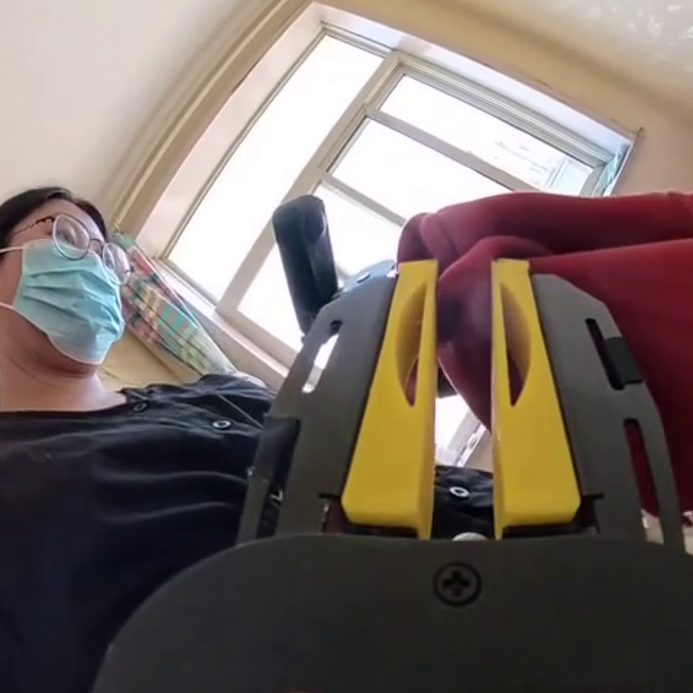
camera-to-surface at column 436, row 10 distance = 164 centimeters
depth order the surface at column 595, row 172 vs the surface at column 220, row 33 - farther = the surface at column 220, row 33
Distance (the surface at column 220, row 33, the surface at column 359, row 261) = 168 centimeters
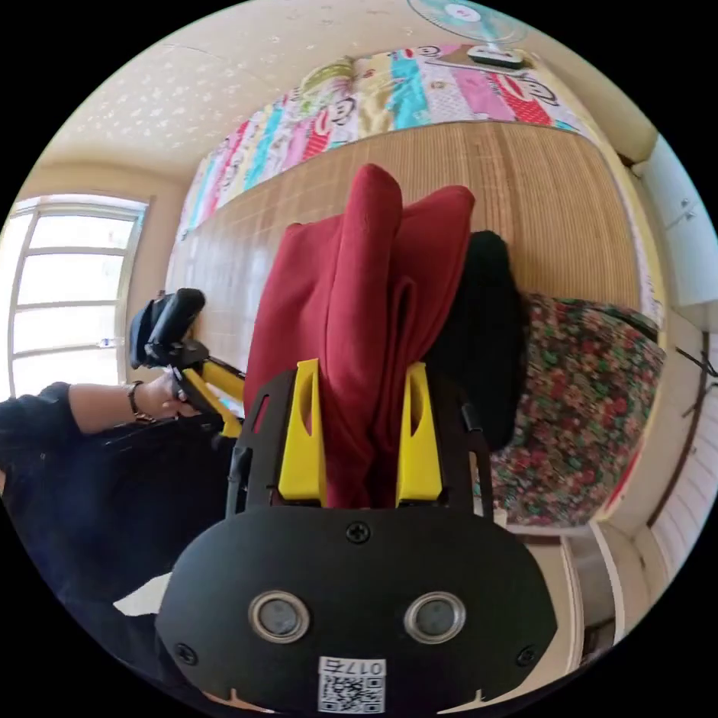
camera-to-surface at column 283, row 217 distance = 49 centimeters
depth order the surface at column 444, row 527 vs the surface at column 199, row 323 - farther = the surface at column 199, row 323
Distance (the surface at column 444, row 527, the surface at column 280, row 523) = 4 centimeters
